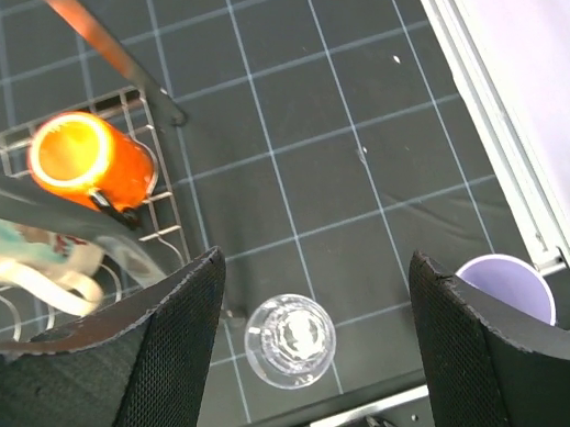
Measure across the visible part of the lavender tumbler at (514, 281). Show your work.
Real size ≈ 7.0 cm
Edge pixels: (473, 260), (554, 303)
Size in pixels = √((554 − 473)² + (303 − 260)²) = 92 px
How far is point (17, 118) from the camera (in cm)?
55.9
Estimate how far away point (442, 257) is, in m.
0.486
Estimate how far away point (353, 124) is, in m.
0.527
